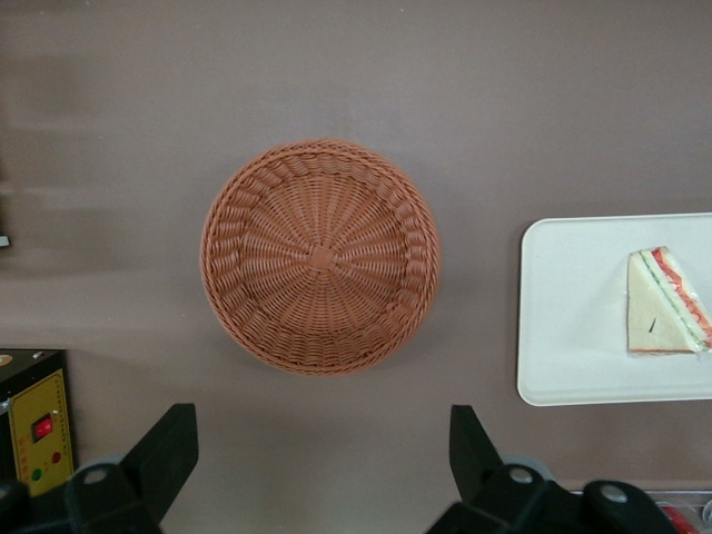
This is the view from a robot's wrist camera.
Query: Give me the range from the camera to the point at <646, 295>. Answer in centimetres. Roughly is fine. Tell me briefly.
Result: In this image, the depth of the point at <646, 295> is roughly 55 centimetres.
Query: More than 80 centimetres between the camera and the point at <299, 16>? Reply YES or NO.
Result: NO
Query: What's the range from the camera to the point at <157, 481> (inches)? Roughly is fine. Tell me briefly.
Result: The point at <157, 481> appears at a camera distance of 5 inches.
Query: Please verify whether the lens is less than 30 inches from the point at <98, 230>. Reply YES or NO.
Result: YES
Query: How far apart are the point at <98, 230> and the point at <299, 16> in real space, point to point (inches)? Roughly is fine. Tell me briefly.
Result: From the point at <98, 230> to the point at <299, 16> it is 15 inches.
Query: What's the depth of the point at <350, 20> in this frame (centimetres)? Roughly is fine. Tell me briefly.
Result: The point at <350, 20> appears at a camera distance of 53 centimetres.
